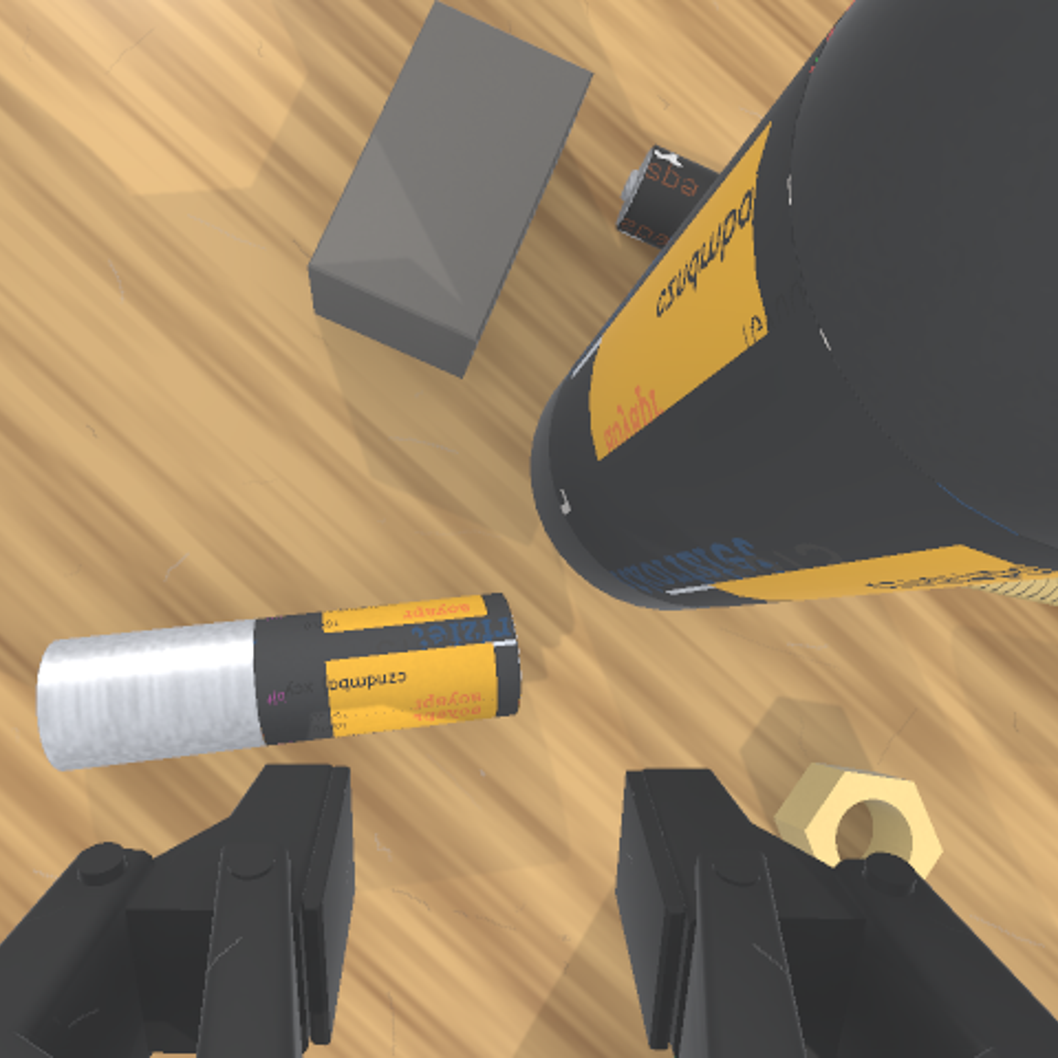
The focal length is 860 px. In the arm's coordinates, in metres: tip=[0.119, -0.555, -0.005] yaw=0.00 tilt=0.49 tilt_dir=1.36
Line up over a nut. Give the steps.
Nut: at (889, 814)
Where the gripper would land: (462, 792)
Gap right in the picture ≈ 0.066 m
Gap up in the picture ≈ -0.003 m
Picture right, in the arm's axes = (cos(yaw), sin(yaw)) = (cos(0.00), sin(0.00)) = (1.000, 0.000)
Picture up, in the arm's axes = (-sin(yaw), cos(yaw)) = (0.000, 1.000)
Move = gap right × picture right + gap up × picture up = 0.066 × (1.000, 0.000) + (-0.003) × (0.000, 1.000) = (0.066, -0.003) m
Goal = tip + move = (0.119, -0.555) + (0.066, -0.003) = (0.185, -0.558) m
Distance to move = √(0.066² + (-0.003)²) = 0.066 m
Lined up to begin with (within 0.02 m)? 0.066 ≥ 0.02, so no
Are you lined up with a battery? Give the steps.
Battery: at (276, 679)
Where the gripper would land: (462, 792)
Gap right in the picture ≈ -0.028 m
Gap up in the picture ≈ 0.018 m
Picture right, in the arm's axes = (cos(yaw), sin(yaw)) = (cos(0.00), sin(0.00)) = (1.000, 0.000)
Picture up, in the arm's axes = (-sin(yaw), cos(yaw)) = (0.000, 1.000)
Move = gap right × picture right + gap up × picture up = -0.028 × (1.000, 0.000) + 0.018 × (0.000, 1.000) = (-0.028, 0.018) m
Goal = tip + move = (0.119, -0.555) + (-0.028, 0.018) = (0.091, -0.537) m
Distance to move = √((-0.028)² + 0.018²) = 0.033 m
Lined up (within 0.02 m)? 0.033 ≥ 0.02, so no
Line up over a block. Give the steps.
Block: at (446, 190)
Where the gripper would land: (462, 792)
Gap right in the picture ≈ -0.006 m
Gap up in the picture ≈ 0.089 m
Picture right, in the arm's axes = (cos(yaw), sin(yaw)) = (cos(0.00), sin(0.00)) = (1.000, 0.000)
Picture up, in the arm's axes = (-sin(yaw), cos(yaw)) = (0.000, 1.000)
Move = gap right × picture right + gap up × picture up = -0.006 × (1.000, 0.000) + 0.089 × (0.000, 1.000) = (-0.006, 0.089) m
Goal = tip + move = (0.119, -0.555) + (-0.006, 0.089) = (0.113, -0.466) m
Distance to move = √((-0.006)² + 0.089²) = 0.089 m
Lined up to begin with (within 0.02 m)? 0.089 ≥ 0.02, so no
